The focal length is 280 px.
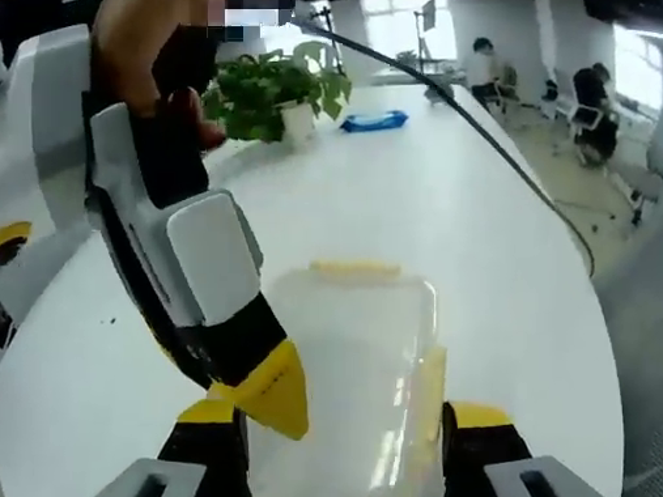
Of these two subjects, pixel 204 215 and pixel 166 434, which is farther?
pixel 166 434

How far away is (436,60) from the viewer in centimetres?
314.1

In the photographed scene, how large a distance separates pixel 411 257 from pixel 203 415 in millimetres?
248

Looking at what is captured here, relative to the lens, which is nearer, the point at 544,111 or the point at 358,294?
the point at 358,294

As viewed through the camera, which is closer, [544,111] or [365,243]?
[365,243]

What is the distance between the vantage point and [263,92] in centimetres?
52.5

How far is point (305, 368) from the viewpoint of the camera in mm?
207

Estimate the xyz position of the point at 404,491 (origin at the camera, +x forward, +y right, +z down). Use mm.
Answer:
(118, 45, 149)

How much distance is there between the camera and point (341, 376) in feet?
0.641

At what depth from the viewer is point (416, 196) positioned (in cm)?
37.8

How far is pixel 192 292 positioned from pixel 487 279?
254 mm

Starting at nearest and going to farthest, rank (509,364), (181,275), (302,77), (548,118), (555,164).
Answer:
(181,275) → (509,364) → (302,77) → (555,164) → (548,118)

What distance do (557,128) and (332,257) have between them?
14.518ft

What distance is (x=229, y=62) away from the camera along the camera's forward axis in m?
0.574

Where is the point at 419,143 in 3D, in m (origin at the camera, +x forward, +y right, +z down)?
(0.554, 0.187, -0.232)

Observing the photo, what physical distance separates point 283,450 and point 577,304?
0.950ft

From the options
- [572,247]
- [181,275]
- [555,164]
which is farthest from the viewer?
[555,164]

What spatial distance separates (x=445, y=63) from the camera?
3.150 meters

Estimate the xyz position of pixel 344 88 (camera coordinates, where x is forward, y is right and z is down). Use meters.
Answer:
(0.677, 0.032, -0.445)

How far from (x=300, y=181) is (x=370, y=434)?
433mm

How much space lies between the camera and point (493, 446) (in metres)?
0.056

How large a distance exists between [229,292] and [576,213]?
225.0cm

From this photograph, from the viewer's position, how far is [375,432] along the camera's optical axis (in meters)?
0.154
